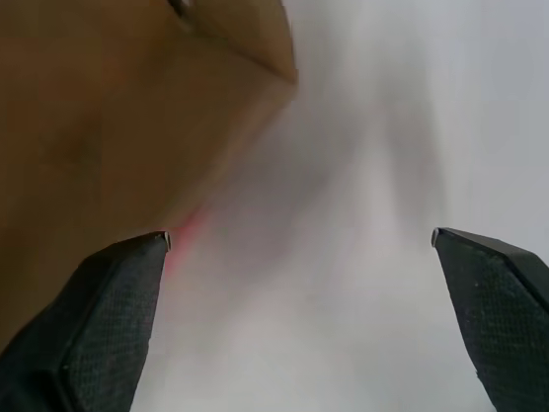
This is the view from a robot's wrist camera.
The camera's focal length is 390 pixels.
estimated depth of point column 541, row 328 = 6.1 centimeters.
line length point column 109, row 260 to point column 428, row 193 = 10.2 centimeters.
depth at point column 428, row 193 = 13.1 centimeters.
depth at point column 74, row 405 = 5.7 centimeters.
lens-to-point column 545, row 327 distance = 6.1 centimeters.
